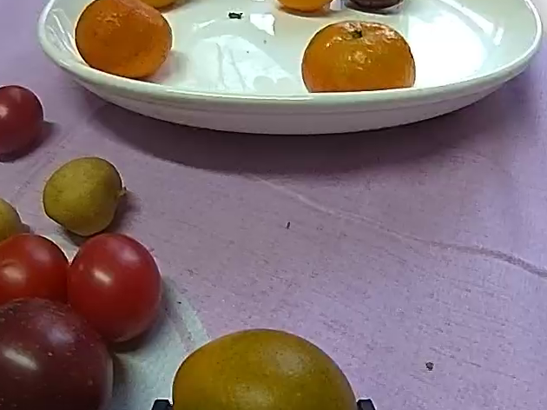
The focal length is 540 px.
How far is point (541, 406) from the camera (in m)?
0.131
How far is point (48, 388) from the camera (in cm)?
11.2
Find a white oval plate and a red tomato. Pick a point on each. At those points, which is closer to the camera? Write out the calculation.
White oval plate: pixel (230, 74), depth ≈ 23.2 cm
Red tomato: pixel (115, 278), depth ≈ 13.9 cm
Compare the depths: 13.9 < 23.2
Answer: red tomato
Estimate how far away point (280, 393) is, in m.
0.099
